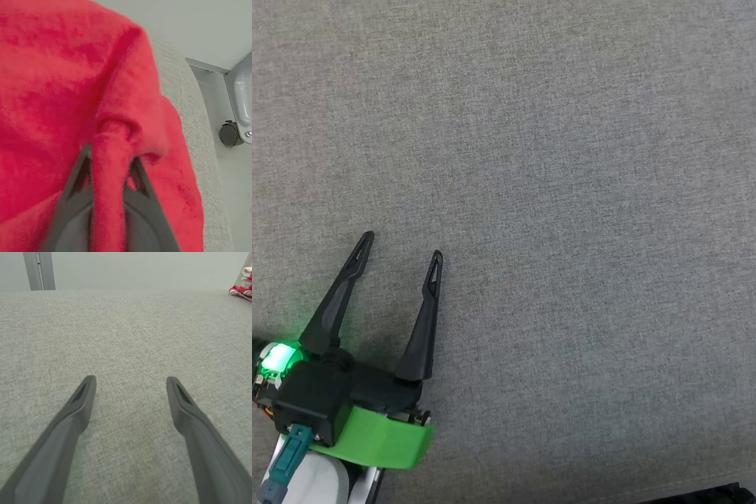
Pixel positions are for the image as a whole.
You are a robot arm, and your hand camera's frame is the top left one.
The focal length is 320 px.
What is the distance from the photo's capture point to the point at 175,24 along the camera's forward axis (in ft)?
2.369

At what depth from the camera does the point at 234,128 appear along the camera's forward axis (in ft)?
2.677

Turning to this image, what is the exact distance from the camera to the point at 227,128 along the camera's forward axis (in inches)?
32.45

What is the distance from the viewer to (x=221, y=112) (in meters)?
0.852

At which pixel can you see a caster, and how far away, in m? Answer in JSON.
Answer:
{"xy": [231, 129], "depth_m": 0.820}

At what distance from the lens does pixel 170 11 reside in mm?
691

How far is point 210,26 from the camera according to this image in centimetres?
73.8
